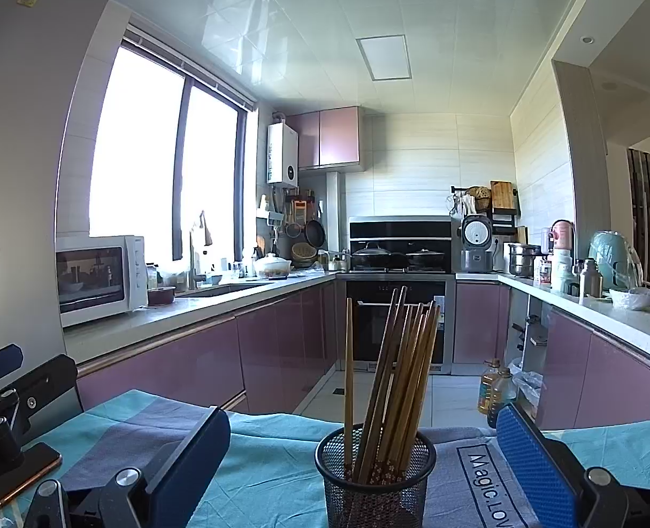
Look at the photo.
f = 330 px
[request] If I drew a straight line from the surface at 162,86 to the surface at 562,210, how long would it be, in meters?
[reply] about 2.441 m
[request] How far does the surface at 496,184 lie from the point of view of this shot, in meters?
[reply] about 2.516 m
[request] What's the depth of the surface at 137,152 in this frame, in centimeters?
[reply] about 147.5 cm
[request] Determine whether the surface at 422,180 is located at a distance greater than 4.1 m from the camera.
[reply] no
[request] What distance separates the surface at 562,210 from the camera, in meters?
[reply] about 1.547 m
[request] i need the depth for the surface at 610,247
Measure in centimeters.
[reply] about 112.6 cm
